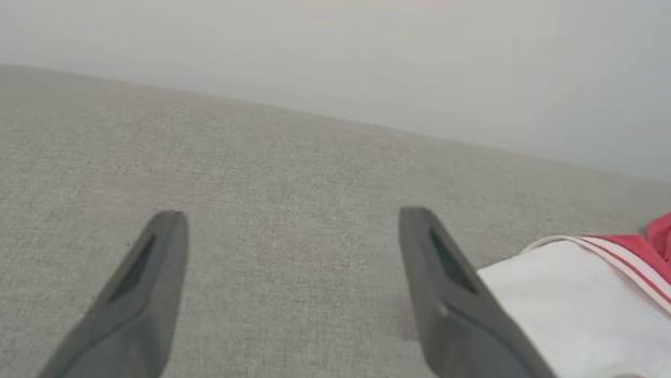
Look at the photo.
Q: Depth reading at pixel (203,309)?
Options: 25 cm | 15 cm | 40 cm | 66 cm
A: 25 cm
Q: Checking: how far is pixel (550,96) from my camera right now?
Options: 35 cm | 116 cm | 64 cm
A: 64 cm
Q: What's the distance between pixel (144,107) and pixel (367,294)?
Options: 10 cm | 15 cm | 7 cm | 22 cm
A: 22 cm
Q: Need the farther of pixel (10,25) and pixel (290,162) from the camera.
Options: pixel (10,25) | pixel (290,162)
A: pixel (10,25)
Q: Pixel (203,309) to pixel (550,96), how far?
Options: 295 cm | 94 cm | 53 cm | 166 cm
A: 53 cm
